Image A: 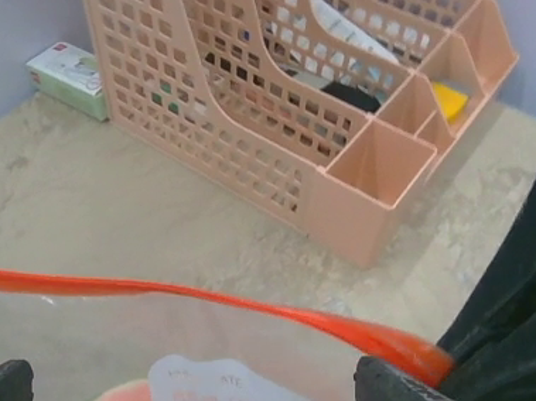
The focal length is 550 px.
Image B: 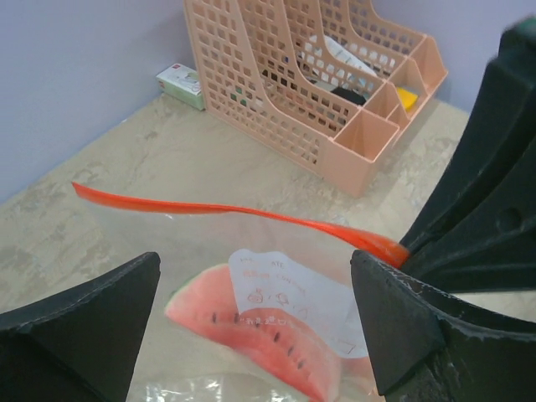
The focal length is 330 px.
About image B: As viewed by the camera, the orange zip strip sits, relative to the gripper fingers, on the right.
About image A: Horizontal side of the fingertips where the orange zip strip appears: right
